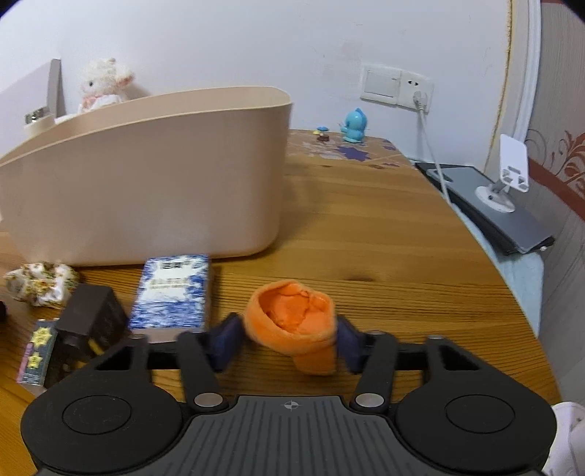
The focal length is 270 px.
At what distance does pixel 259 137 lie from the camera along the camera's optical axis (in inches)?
5.90

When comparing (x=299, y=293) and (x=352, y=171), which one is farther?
(x=352, y=171)

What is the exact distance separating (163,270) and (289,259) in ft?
0.330

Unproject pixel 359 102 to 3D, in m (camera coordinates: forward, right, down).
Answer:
(0.532, 0.151, -0.348)

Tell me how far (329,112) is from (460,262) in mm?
465

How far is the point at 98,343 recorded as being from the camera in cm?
12.4

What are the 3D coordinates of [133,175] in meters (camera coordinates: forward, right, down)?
(0.143, -0.098, -0.050)

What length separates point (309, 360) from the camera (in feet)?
0.421

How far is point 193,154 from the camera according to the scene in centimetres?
14.4

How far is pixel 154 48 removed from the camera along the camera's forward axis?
42.5cm

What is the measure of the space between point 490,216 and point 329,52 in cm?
46.4

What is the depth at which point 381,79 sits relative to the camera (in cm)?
48.8

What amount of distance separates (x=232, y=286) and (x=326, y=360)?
0.316 feet

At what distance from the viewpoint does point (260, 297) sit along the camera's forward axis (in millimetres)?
135

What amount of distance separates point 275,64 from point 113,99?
0.353 metres

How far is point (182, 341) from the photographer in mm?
87

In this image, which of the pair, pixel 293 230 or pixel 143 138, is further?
pixel 293 230

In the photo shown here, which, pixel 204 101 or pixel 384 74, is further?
pixel 384 74

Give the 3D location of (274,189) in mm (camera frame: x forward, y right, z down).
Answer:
(185, -13, -46)

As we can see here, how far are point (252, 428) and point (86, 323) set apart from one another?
13.2cm

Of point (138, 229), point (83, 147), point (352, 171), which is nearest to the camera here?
point (83, 147)

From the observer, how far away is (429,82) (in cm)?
48.1

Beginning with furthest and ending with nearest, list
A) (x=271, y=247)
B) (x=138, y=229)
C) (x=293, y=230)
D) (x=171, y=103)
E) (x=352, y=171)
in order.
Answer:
(x=352, y=171), (x=171, y=103), (x=293, y=230), (x=271, y=247), (x=138, y=229)
